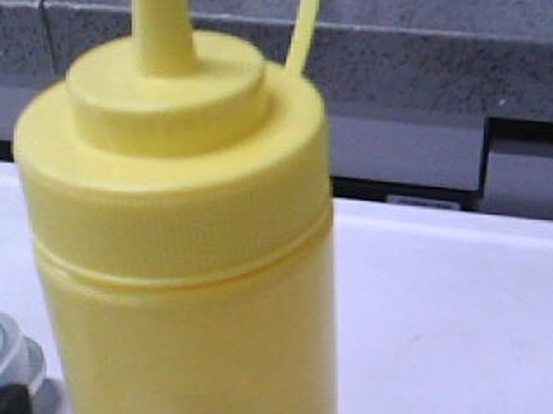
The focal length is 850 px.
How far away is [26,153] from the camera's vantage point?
0.511 feet

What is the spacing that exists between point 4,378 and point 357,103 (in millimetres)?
203

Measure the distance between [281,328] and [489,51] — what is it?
0.807 ft

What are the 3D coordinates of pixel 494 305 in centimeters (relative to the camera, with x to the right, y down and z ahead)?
(9.4, 4.3, 36.4)

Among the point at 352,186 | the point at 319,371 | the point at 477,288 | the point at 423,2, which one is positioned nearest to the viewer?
the point at 319,371

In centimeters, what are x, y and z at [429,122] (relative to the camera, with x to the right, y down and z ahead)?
(7.6, -4.2, 42.2)

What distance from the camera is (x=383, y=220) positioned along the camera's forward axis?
1.396 feet

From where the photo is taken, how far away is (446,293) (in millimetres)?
373

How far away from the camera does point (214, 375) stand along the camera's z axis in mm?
163

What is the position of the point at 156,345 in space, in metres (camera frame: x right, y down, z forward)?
(-0.022, 0.025, 0.157)

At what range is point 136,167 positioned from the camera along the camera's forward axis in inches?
5.89

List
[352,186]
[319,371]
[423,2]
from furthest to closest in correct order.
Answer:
[352,186] > [423,2] > [319,371]

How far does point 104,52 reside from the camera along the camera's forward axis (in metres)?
0.171

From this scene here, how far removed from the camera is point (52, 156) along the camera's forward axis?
0.154 m

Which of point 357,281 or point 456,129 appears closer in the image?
point 357,281

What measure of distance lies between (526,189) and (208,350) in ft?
0.983

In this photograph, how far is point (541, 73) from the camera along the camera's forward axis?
37.2cm

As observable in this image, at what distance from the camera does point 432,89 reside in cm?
39.1

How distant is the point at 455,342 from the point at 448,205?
11.0cm

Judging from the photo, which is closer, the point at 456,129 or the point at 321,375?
the point at 321,375

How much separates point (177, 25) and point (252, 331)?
0.059m

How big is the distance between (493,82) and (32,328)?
0.228 metres

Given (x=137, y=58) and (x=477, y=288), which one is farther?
(x=477, y=288)
